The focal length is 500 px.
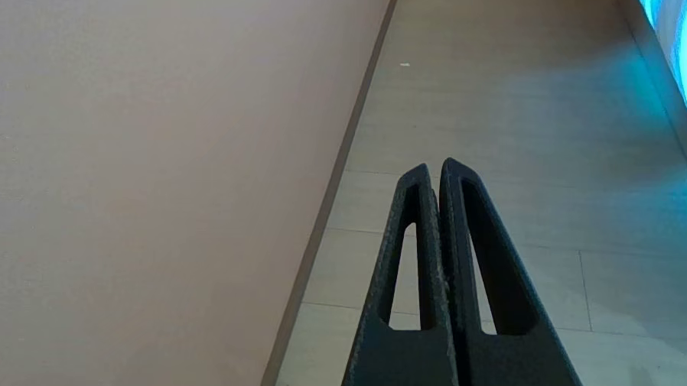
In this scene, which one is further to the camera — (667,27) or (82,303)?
(667,27)

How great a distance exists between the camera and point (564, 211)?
1098 mm

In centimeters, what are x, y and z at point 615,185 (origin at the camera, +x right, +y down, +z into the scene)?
(64.8, -1.8, 113.5)

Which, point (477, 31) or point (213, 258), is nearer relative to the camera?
point (213, 258)

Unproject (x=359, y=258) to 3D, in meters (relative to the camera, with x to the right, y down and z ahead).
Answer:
(0.037, 0.140, 1.065)

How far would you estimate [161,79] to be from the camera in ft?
1.693

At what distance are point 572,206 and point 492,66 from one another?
62.9 centimetres

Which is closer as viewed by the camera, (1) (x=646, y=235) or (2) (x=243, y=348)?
(2) (x=243, y=348)

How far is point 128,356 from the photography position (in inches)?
19.55

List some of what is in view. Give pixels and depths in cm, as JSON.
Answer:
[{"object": "wall", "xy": [131, 148], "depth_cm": 47.8}]

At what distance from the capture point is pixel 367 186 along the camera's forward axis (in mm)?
1218

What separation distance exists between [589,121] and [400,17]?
0.833 metres

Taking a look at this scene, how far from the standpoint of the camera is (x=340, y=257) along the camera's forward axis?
3.512ft

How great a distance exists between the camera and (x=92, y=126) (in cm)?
42.9

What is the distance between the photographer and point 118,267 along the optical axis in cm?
47.3

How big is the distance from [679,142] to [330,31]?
0.923 meters

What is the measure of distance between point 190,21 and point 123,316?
31.4cm

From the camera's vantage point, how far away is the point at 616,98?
1.375 meters
